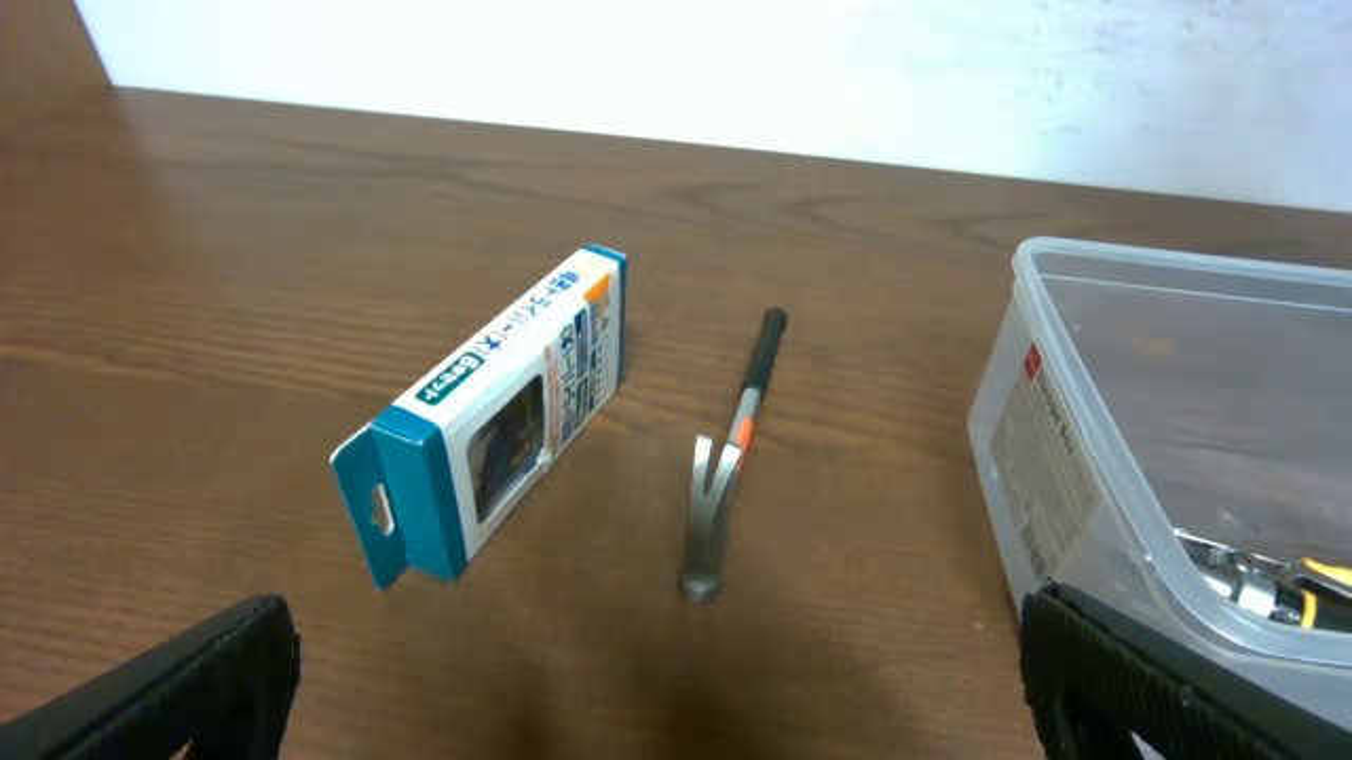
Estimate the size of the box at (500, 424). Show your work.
Actual span ≈ 14.5 cm
Edges: (360, 544), (624, 320)
Span in the image = √((624 - 360)² + (544 - 320)²) = 346 px
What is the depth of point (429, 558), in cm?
25.4
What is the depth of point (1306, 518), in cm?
31.4
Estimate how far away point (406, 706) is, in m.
0.227
